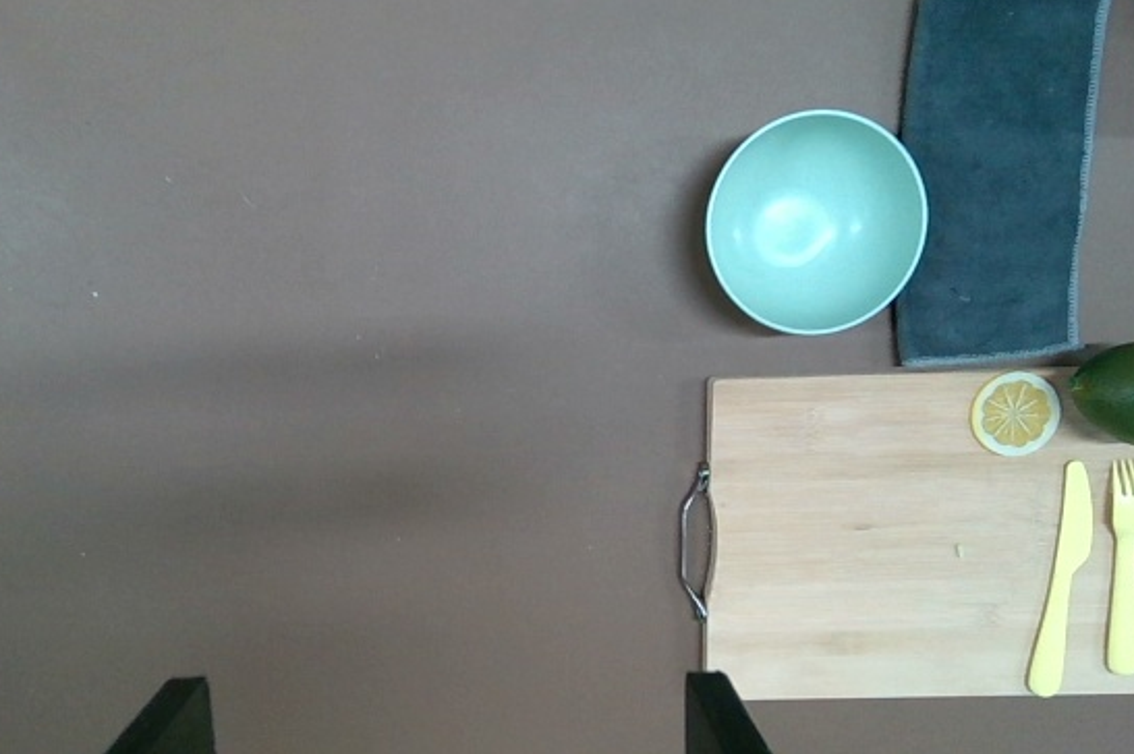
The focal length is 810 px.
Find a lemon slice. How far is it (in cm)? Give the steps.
Position in the image: (1018, 411)
Edges: (971, 414), (1060, 414)
Size in the image = 1060 - 971 = 89 px
Real size ≈ 6.0 cm
Depth = focal length × real size / size in the image = 810 × 6.0 / 89 = 54.6 cm
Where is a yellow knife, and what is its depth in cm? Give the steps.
Position in the image: (1076, 506)
Edges: (1043, 694), (1085, 468)
Size in the image = √((1085 - 1043)² + (694 - 468)²) = 230 px
Real size ≈ 16.6 cm
Depth = focal length × real size / size in the image = 810 × 16.6 / 230 = 58.5 cm
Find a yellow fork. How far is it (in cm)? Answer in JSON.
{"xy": [1132, 504], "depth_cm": 54.1}
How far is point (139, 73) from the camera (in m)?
0.524
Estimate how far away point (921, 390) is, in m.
0.538
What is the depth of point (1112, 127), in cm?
51.8
